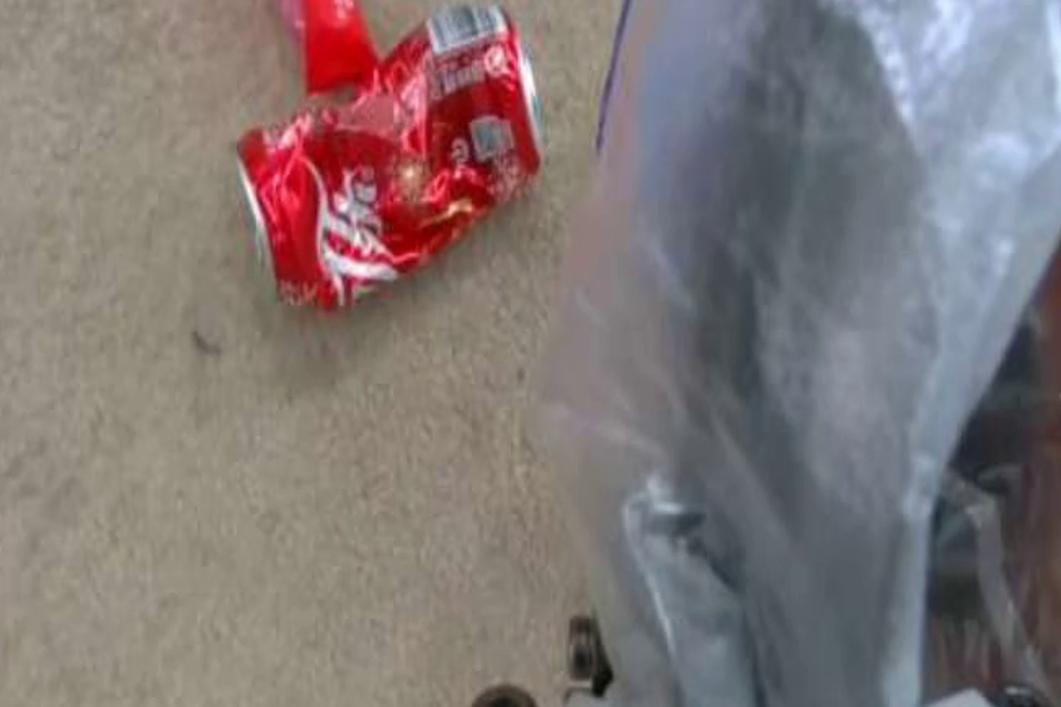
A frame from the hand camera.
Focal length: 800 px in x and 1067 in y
- I'd like the real length of the crushed red can @ (369,178), please. [millimeters]
- Roughly 129 millimeters
